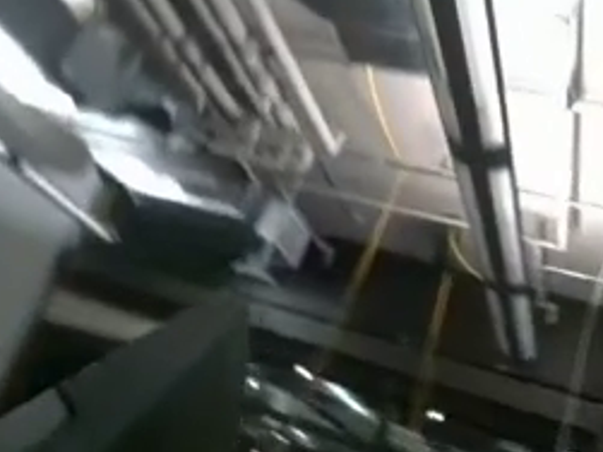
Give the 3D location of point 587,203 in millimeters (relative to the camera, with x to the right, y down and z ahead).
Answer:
(1610, -127, 4245)

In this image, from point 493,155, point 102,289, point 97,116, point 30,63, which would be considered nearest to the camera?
point 493,155

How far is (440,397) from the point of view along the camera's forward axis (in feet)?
16.837

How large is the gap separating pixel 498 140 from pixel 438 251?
313.2 centimetres

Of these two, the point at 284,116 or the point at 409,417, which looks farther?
the point at 409,417

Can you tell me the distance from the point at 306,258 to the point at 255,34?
2.459 metres

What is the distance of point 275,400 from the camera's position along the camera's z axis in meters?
5.393

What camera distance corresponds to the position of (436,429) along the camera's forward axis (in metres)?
5.018

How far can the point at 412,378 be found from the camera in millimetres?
5262

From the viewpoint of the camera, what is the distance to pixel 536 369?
16.739ft

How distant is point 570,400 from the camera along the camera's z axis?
4917 mm

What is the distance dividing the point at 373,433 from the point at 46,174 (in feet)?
8.684

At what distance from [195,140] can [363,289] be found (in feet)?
5.730

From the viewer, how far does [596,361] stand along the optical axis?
16.535ft

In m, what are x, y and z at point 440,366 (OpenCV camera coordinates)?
(0.955, 0.951, 5.274)

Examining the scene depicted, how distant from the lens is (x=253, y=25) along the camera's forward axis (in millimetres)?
3812

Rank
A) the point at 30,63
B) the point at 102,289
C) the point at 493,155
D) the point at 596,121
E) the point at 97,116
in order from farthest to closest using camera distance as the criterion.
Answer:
the point at 102,289 > the point at 97,116 > the point at 30,63 > the point at 596,121 > the point at 493,155

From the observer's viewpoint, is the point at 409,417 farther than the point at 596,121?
Yes

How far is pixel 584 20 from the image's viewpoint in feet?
9.745

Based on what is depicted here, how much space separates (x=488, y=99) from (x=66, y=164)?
3657mm

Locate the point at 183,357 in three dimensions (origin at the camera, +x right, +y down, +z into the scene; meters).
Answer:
(-0.012, 0.014, 0.084)

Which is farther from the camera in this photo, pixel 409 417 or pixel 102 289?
pixel 102 289

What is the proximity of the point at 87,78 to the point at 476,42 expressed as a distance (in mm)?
2843
